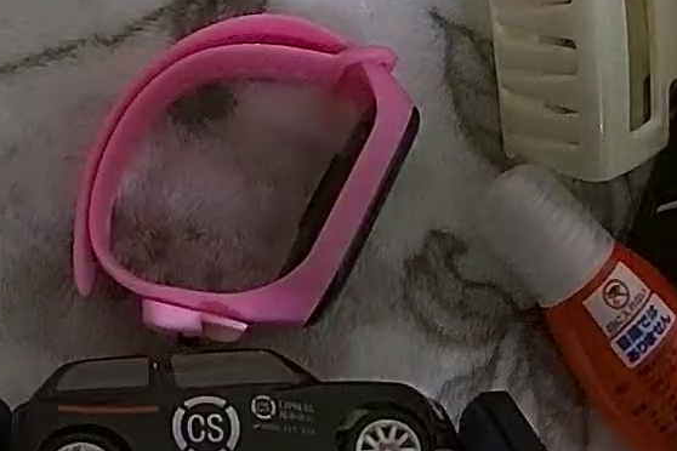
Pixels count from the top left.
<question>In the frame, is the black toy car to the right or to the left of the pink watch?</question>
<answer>left</answer>
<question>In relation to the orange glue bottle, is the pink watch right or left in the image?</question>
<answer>left</answer>
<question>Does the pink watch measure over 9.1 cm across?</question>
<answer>no</answer>
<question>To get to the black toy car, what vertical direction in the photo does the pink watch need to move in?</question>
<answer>down</answer>
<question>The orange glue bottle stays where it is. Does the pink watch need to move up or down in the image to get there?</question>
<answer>down</answer>
